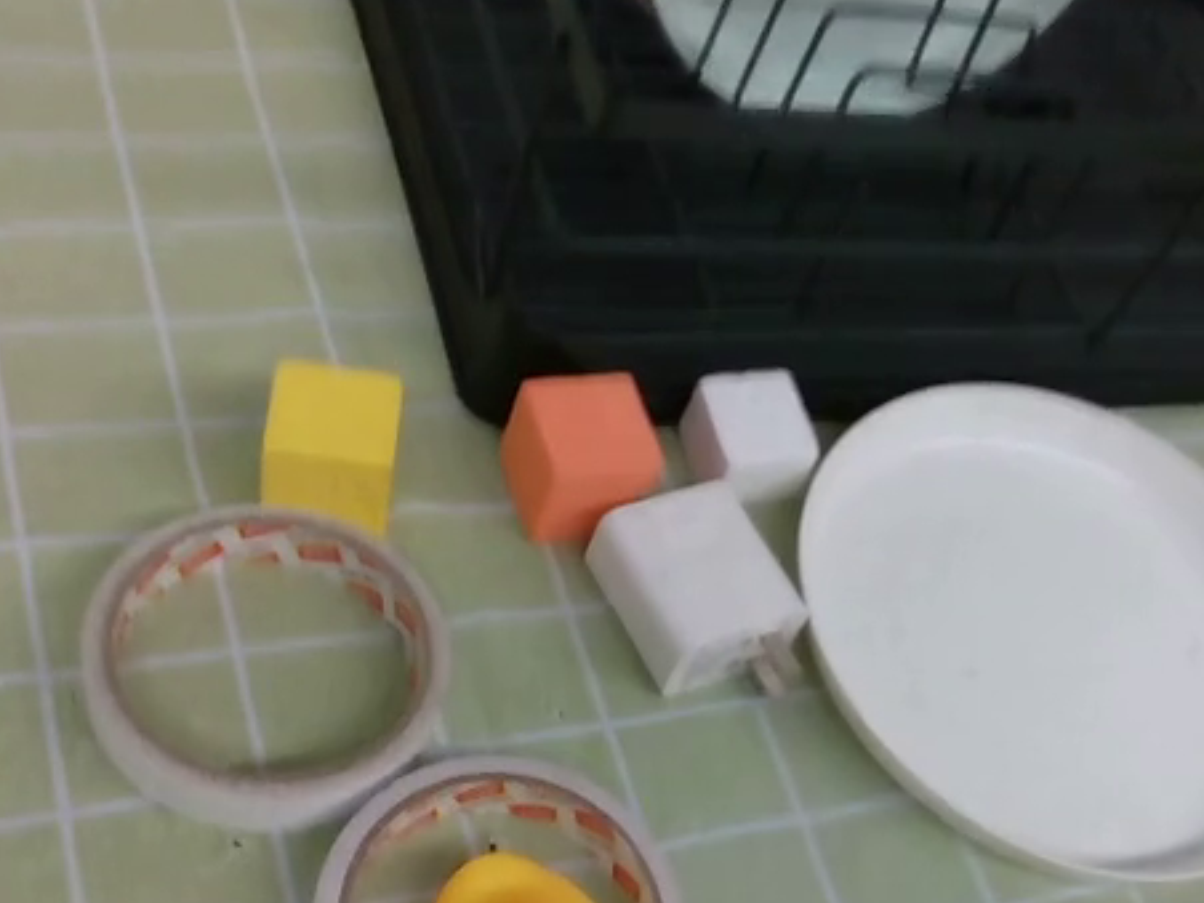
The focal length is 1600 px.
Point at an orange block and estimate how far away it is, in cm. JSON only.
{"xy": [579, 451], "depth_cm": 46.6}
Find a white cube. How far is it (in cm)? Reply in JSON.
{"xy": [701, 598], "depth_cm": 45.9}
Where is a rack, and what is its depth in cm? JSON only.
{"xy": [1136, 217], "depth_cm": 66.8}
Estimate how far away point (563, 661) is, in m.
0.466
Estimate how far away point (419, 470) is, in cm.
49.0
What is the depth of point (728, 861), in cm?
44.6
